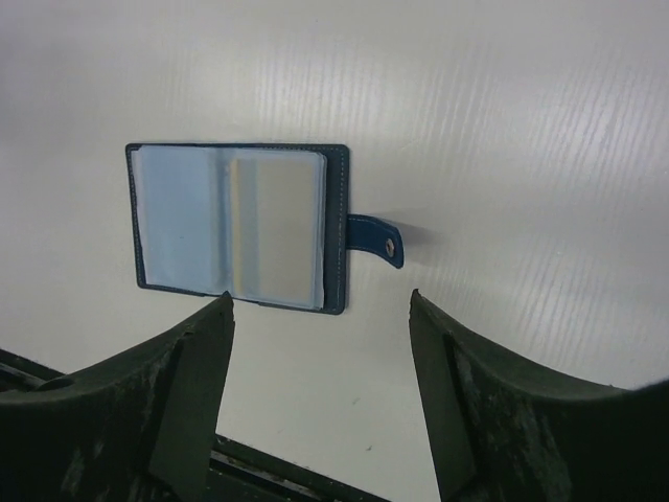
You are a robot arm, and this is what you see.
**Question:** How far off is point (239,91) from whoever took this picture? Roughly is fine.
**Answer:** I'd say 25 centimetres.

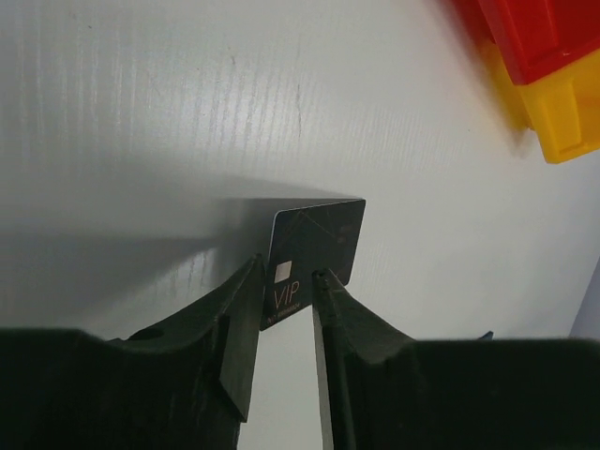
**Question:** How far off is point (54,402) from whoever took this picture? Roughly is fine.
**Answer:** I'd say 3 centimetres.

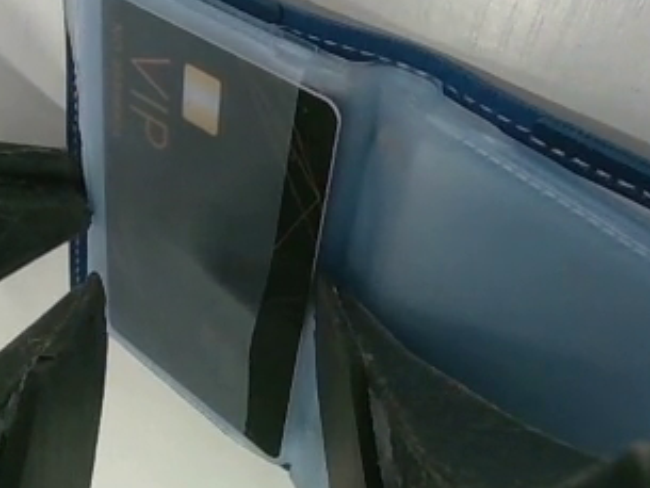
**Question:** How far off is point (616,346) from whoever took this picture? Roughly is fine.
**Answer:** I'd say 11 centimetres.

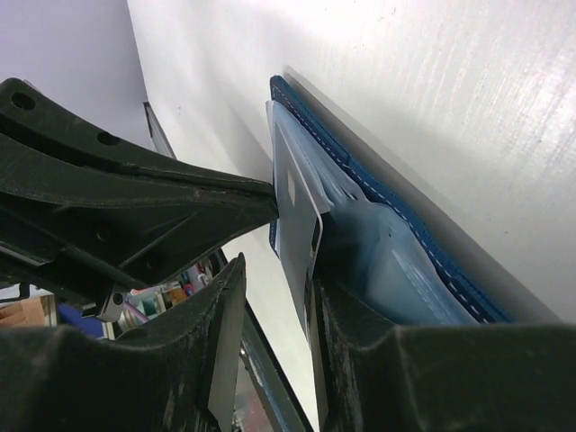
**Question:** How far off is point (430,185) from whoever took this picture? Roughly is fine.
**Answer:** I'd say 9 centimetres.

